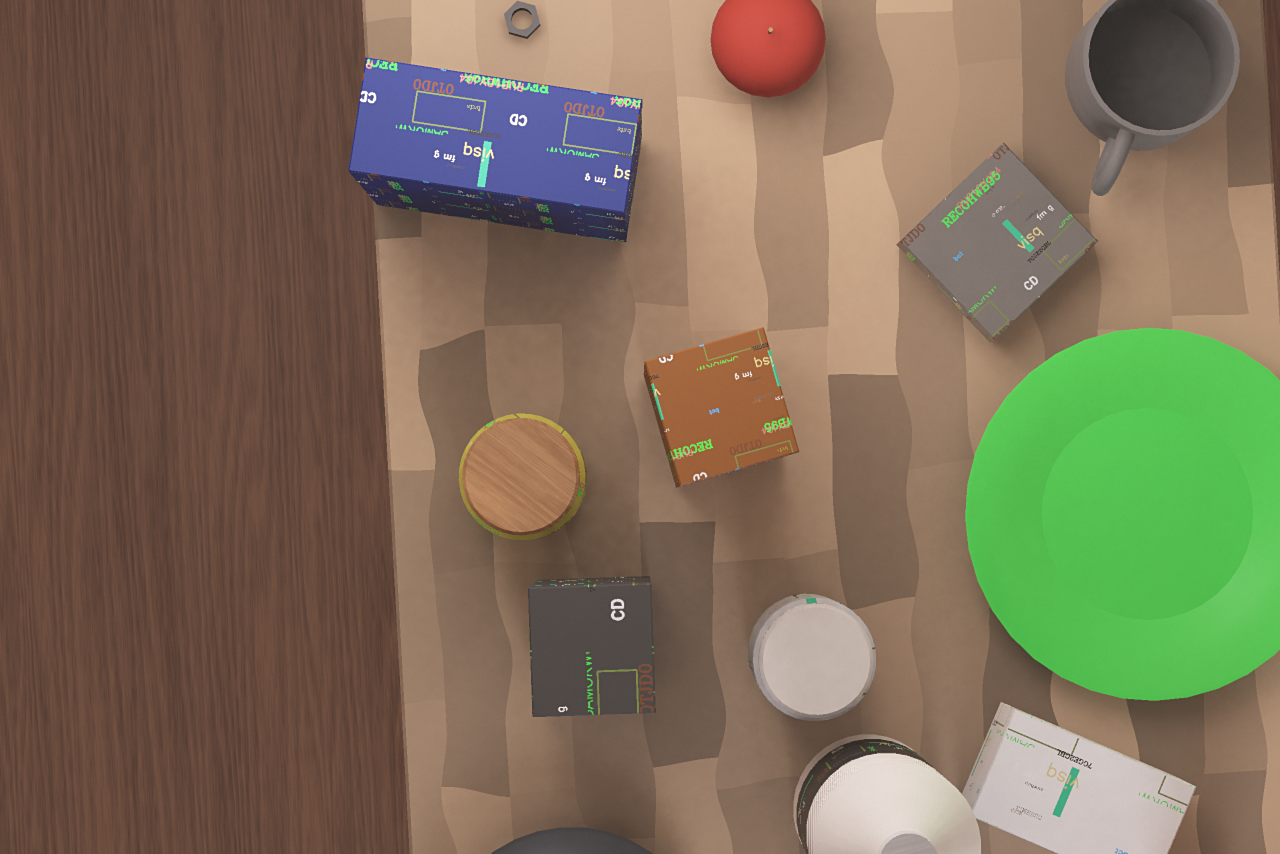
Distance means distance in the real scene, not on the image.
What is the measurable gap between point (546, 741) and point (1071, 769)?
1.017ft

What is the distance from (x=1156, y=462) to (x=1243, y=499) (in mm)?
56

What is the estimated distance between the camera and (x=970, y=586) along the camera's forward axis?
2056 millimetres

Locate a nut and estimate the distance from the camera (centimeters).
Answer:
(517,8), 205.3 centimeters

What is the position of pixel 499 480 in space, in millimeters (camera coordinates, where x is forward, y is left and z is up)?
(1957, 79, -30)

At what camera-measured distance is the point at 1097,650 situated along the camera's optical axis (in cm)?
204.2

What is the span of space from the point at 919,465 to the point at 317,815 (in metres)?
0.803

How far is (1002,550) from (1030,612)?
40 millimetres

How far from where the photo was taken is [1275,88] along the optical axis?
270.1cm

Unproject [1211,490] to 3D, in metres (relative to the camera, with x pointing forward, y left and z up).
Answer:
(2.053, -0.337, -0.037)

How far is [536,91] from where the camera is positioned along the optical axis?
1852 millimetres

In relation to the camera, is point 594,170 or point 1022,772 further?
point 1022,772

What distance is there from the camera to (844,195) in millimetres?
2061

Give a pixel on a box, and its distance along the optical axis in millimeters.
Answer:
(591, 646), 1865 millimeters

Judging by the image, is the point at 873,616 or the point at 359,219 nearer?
the point at 873,616

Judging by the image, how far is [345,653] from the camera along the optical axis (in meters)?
2.690

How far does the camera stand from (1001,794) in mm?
1977

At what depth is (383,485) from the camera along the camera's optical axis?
2.693m

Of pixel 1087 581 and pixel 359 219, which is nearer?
pixel 1087 581
